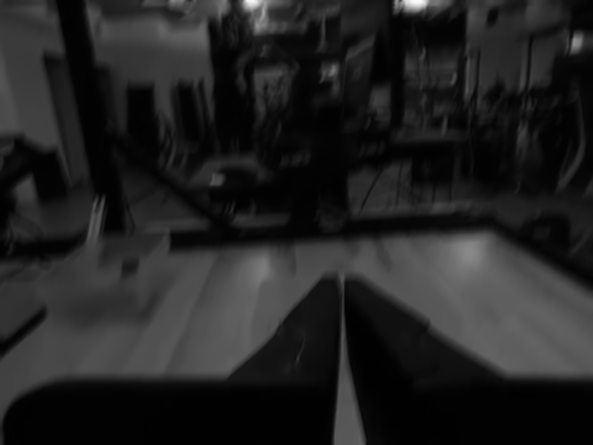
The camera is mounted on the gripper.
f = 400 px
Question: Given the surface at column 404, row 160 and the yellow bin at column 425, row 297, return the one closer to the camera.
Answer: It's the yellow bin at column 425, row 297.

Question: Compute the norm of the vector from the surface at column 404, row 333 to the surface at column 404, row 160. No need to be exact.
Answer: Around 109 centimeters.

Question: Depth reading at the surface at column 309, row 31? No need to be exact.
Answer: Looks like 526 centimeters.

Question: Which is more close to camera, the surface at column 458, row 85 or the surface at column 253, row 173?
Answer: The surface at column 253, row 173, it seems.

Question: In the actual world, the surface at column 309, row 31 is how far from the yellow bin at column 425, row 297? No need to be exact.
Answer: Around 548 centimeters.

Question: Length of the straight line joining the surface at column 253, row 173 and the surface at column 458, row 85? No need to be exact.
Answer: Approximately 485 centimeters.

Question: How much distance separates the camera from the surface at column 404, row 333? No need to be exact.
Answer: Depth: 7 centimeters.

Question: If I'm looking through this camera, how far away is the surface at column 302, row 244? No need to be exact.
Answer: 75 centimeters, roughly.

